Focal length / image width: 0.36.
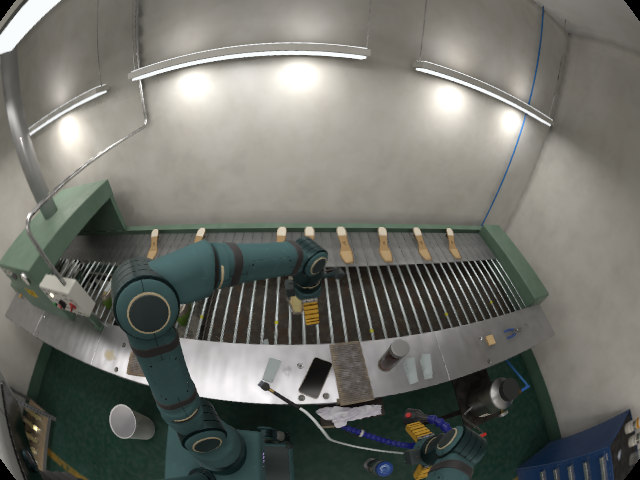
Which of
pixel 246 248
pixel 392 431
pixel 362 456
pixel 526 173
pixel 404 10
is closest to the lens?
pixel 246 248

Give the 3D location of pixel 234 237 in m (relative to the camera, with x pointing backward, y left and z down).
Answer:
(-1.332, 0.511, -0.015)

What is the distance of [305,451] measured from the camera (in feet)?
3.363

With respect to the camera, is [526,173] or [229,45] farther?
[526,173]

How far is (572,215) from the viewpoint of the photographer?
1.034m

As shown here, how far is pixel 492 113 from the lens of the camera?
112.3cm

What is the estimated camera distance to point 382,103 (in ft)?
3.709

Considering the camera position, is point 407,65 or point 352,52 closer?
point 352,52

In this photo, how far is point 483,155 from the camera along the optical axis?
1342 millimetres

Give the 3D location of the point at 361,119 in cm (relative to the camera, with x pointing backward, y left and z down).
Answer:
(-119.4, -23.6, -68.6)

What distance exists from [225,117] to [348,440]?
208.9 cm

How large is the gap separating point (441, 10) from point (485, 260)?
1595 mm

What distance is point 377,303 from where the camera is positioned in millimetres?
1045

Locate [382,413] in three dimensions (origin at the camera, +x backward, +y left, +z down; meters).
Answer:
(-0.684, -0.234, 0.649)

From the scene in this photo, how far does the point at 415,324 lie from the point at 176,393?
3.572ft

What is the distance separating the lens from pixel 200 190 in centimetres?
141.0

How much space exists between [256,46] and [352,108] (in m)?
0.619

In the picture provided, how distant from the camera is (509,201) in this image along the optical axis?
1.627m

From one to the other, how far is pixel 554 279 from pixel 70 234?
335.0cm

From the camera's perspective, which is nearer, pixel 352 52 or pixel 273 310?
pixel 352 52

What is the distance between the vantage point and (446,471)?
0.560ft

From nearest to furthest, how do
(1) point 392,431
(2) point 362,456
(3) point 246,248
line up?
(3) point 246,248, (2) point 362,456, (1) point 392,431

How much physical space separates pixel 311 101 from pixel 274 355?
1.239 meters
